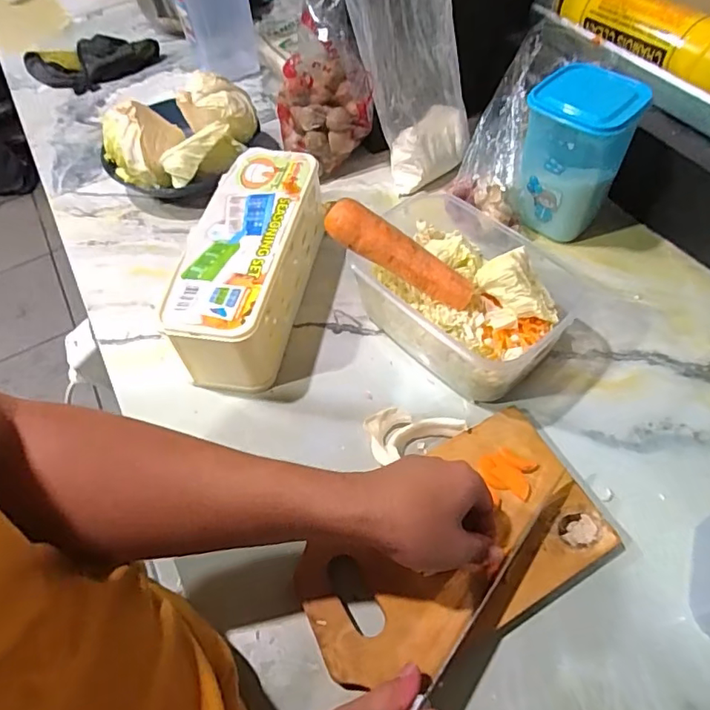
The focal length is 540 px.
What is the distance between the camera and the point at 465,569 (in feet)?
1.318

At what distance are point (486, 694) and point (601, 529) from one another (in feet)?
0.469

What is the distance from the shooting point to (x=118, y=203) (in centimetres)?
67.9

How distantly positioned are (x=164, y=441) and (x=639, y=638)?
352mm

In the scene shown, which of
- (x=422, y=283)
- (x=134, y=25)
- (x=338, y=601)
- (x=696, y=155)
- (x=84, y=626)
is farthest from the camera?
(x=134, y=25)

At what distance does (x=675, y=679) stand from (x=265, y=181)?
538 millimetres

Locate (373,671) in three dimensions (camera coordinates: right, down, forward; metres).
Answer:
(0.013, 0.211, 0.372)

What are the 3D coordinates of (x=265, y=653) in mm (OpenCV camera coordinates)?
(-63, 211, 395)

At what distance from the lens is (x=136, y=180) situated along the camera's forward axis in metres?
0.639

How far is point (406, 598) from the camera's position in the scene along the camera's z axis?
399 millimetres

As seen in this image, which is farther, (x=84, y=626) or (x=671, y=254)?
(x=671, y=254)

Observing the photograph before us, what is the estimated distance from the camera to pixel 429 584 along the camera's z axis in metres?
0.401

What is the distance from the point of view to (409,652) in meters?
0.378

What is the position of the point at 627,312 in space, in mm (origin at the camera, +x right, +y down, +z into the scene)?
(277, -43, 540)

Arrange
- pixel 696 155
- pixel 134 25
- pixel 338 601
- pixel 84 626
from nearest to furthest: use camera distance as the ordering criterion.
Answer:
pixel 84 626, pixel 338 601, pixel 696 155, pixel 134 25

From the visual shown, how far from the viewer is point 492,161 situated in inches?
22.54

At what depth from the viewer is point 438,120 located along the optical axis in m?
0.639

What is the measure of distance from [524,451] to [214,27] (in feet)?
2.716

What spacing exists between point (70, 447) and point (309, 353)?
253 mm

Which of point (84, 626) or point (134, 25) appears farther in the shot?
point (134, 25)

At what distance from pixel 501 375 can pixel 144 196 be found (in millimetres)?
501

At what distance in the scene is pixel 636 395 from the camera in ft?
1.598

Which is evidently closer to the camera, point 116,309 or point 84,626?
point 84,626
